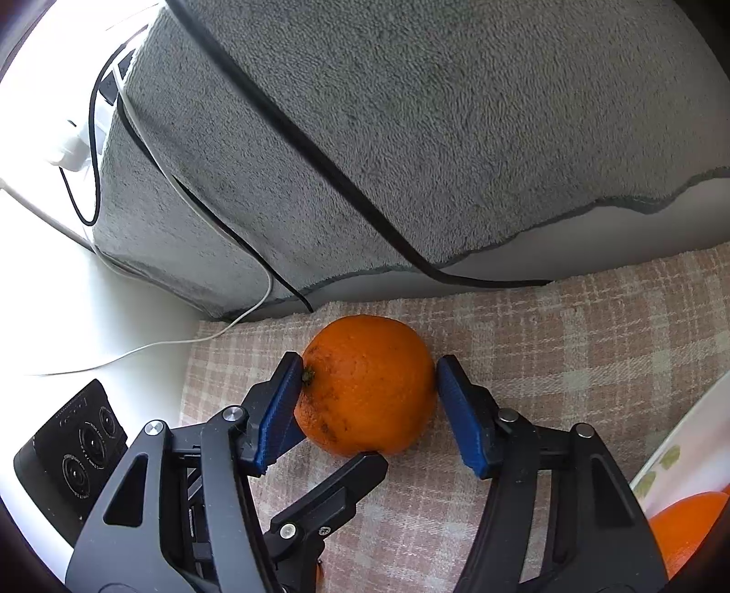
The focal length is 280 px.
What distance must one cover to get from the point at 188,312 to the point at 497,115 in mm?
405

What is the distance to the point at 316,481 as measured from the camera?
15.2 cm

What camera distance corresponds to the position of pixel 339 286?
19.8 cm

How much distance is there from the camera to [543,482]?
86 mm

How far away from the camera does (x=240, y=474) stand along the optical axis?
5.4 centimetres

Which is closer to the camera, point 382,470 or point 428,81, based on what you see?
point 428,81

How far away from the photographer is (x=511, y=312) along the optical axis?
13.2cm

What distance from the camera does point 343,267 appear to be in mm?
175

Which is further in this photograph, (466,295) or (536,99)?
(466,295)

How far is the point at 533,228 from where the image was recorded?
0.113 m

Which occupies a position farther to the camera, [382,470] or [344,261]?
[344,261]

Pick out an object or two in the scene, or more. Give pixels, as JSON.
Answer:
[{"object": "white plate", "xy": [675, 451]}]

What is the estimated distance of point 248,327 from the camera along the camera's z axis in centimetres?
27.2

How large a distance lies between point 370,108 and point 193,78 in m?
0.066

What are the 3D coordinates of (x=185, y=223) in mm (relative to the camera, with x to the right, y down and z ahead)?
(-116, -41, 150)

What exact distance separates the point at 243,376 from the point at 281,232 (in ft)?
0.533

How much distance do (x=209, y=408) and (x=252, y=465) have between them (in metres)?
0.263

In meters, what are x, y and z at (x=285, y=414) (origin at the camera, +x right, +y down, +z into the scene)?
(-0.029, 0.045, 0.089)
